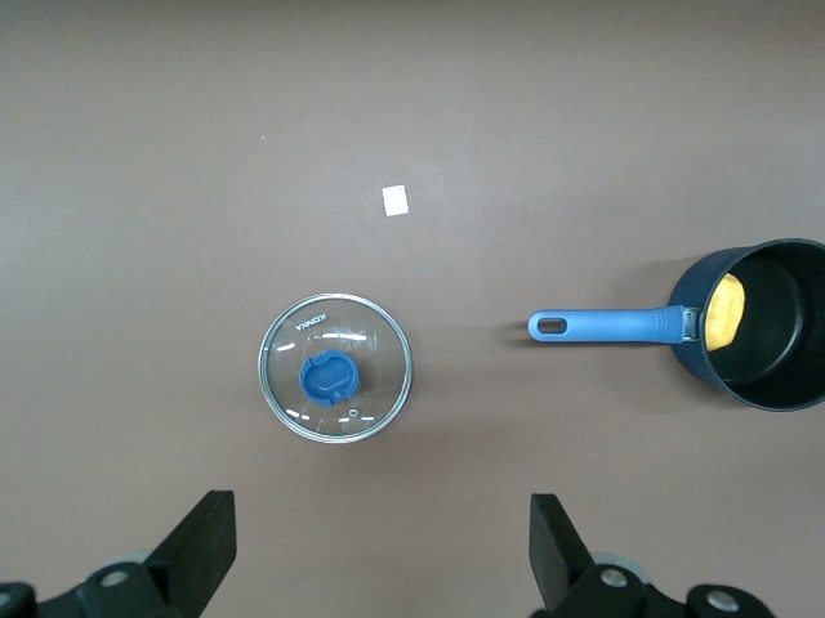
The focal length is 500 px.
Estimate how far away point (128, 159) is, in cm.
54.7
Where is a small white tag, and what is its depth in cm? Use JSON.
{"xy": [395, 198], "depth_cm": 55.2}
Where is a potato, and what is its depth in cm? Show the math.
Location: (727, 312)
Edges: (712, 350), (736, 278)
Span in pixels = sqrt((736 - 712)^2 + (350 - 278)^2) = 76 px
Real span: about 8.1 cm
Distance from the camera = focal length * real span / span in pixels = 500 * 8.1 / 76 = 53.3 cm
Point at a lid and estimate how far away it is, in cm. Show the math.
Location: (335, 366)
Edges: (259, 368), (411, 368)
Span in pixels = 411 - 259 = 152 px
Real span: about 17.2 cm
Distance from the camera = focal length * real span / span in pixels = 500 * 17.2 / 152 = 56.6 cm
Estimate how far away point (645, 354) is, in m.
0.565
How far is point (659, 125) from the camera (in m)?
0.546
